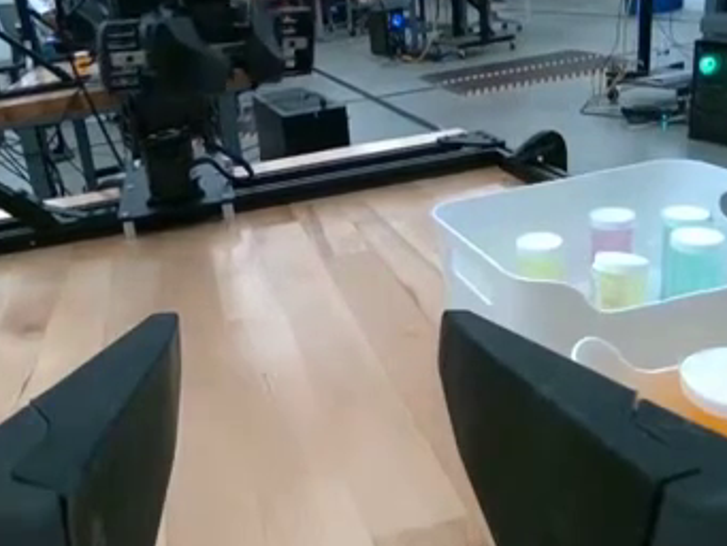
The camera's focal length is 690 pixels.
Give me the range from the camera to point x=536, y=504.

Around 0.085 meters.

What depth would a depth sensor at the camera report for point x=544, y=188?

Around 0.476 meters.

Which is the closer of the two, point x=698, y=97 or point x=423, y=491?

Point x=423, y=491.

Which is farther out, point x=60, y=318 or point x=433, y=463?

Point x=60, y=318.

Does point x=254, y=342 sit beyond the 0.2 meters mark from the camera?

Yes.

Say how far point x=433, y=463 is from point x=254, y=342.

Around 0.156 meters.

